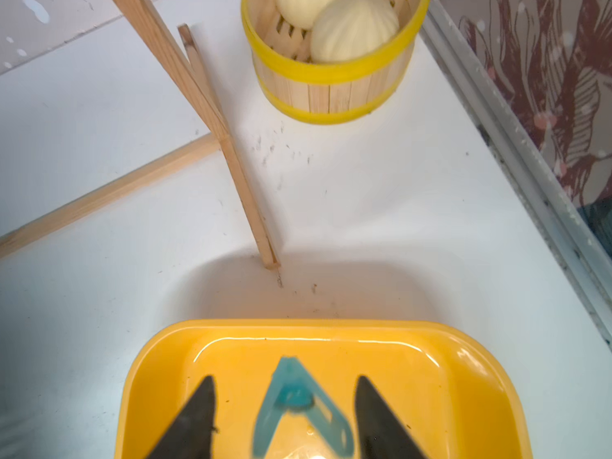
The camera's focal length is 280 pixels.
Prompt: depth check: the blurred light blue clothespin @ (288, 391) beyond point (295, 118)? Return a boolean.
Response: False

Prompt: Is the gap between the camera and point (569, 281) smaller than 10 centimeters? Return a boolean.
Response: False

Prompt: Estimate how far from the lens point (496, 18) is. In centimetres, please.
Response: 31 centimeters.

Prompt: How far is the yellow tub @ (313, 326) from where the picture was taken, in centimetres?
Response: 18 centimeters.

Prompt: Give me the direct distance from the yellow tub @ (313, 326) to the bun steamer @ (334, 75). In centimetres, please.
Response: 18 centimeters.

Prompt: Estimate the camera's range to the bun steamer @ (334, 75). In centimetres, please.
Response: 23 centimeters.

Prompt: camera to point (21, 187) distance pls
In centimetres, please.
Response: 29 centimeters.

Prompt: What's the camera depth reading for point (565, 332), in centimetres?
Response: 23 centimeters.

